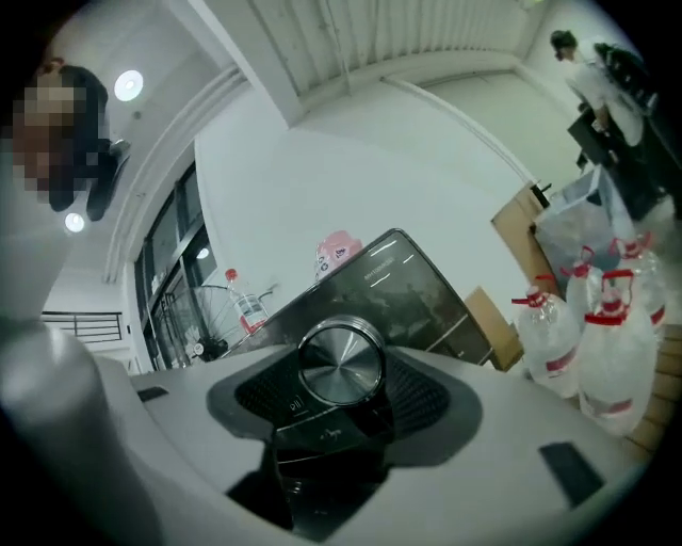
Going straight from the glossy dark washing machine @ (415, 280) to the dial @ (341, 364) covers 8.0 cm.
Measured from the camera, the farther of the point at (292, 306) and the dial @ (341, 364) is the point at (292, 306).
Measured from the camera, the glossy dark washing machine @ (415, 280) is 11.7 cm away.
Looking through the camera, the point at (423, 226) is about 83.8 cm away.
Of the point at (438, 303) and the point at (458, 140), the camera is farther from the point at (458, 140).
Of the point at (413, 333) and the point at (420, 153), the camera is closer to the point at (413, 333).
